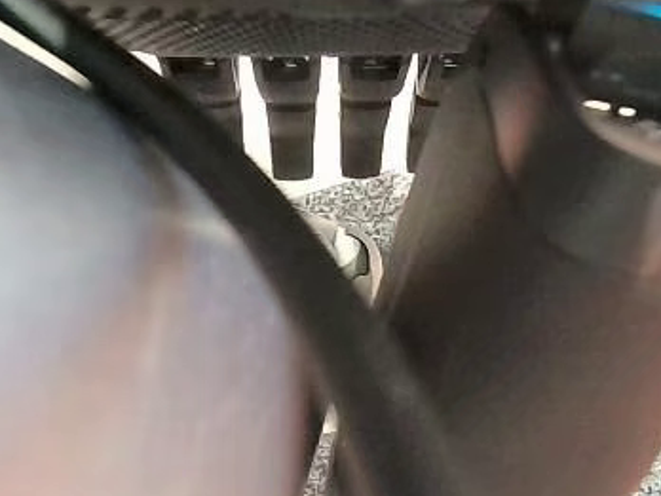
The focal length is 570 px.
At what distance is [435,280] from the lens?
0.072 m

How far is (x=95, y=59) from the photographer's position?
6.2 cm

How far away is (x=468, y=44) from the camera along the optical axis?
72mm

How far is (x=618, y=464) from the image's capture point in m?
0.075

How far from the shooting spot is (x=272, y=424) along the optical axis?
8.5 centimetres

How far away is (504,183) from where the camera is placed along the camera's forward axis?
61 mm

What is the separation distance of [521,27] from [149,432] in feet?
0.200

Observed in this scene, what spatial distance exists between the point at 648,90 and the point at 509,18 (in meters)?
0.016

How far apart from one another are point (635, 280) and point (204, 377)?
51 mm

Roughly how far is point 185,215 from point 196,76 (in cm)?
5.2

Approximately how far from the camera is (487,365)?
70 millimetres

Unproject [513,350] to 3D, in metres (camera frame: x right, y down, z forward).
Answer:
(0.021, 0.012, 0.068)

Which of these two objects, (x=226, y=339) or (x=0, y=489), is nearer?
(x=0, y=489)

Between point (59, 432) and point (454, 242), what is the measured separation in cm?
4.6

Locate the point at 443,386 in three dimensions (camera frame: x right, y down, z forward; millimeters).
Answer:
(14, 17, 73)

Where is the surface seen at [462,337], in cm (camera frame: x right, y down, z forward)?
(1.6, 1.1, 7.0)

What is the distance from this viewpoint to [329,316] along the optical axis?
0.201 feet

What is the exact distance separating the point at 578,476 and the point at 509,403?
0.015 m

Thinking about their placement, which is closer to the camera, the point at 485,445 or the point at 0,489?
the point at 0,489

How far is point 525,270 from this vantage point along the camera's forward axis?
0.207 feet

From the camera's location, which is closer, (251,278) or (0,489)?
(0,489)
